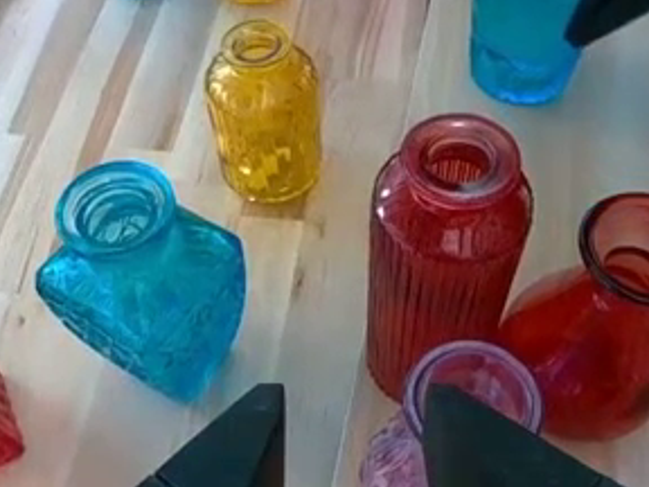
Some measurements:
Question: Which side, left or right, should the arm veer to avoid clipping the red vase seen at (587, 330)?
Options: left | right
Answer: left

Question: From the camera's view, which side of the yellow vase seen at (260, 82) should you push, left or right, to slide it toward the red vase seen at (587, 330)?
Options: left | right
Answer: left

